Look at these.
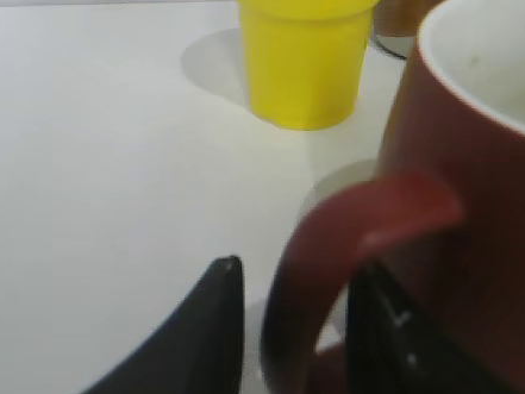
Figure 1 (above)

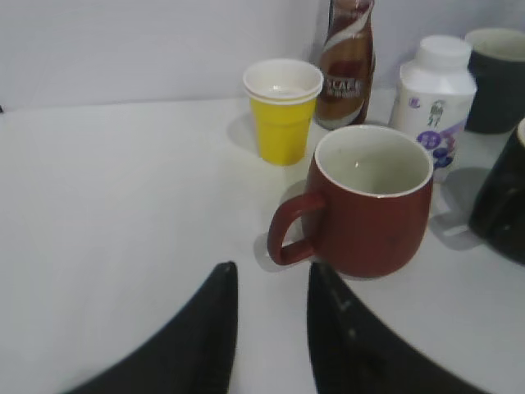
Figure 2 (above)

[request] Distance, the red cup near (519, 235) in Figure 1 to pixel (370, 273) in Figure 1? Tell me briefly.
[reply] 2.7 cm or so.
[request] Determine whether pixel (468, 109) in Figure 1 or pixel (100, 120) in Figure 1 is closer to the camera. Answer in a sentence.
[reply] Pixel (468, 109) in Figure 1 is nearer.
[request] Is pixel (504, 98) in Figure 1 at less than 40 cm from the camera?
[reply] Yes.
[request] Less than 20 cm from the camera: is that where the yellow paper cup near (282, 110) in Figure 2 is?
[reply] No.
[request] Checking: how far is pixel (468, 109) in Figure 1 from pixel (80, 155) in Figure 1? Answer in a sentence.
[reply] It's about 16.7 cm.
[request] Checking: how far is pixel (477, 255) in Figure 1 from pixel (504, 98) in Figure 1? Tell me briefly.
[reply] Roughly 6.9 cm.
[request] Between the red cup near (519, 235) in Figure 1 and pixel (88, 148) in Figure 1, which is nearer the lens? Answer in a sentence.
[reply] Pretty sure it's the red cup near (519, 235) in Figure 1.
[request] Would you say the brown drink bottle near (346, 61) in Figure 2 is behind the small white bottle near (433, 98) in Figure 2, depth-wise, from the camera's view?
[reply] Yes.
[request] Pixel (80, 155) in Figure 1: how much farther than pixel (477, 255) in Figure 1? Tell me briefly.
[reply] Around 12.0 cm deeper.
